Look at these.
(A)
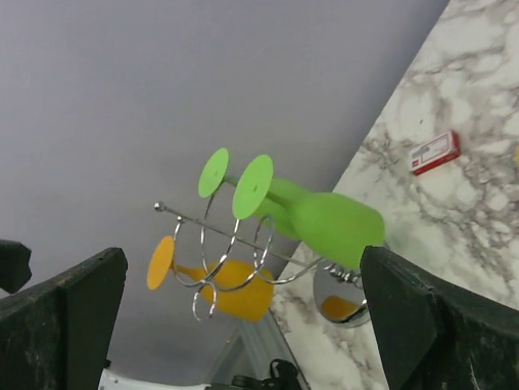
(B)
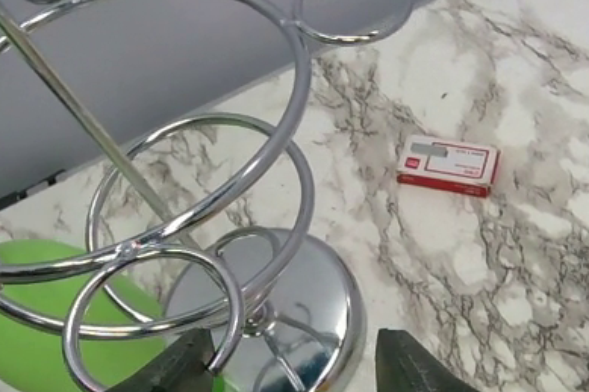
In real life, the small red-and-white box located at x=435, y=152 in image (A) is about 7 cm long.
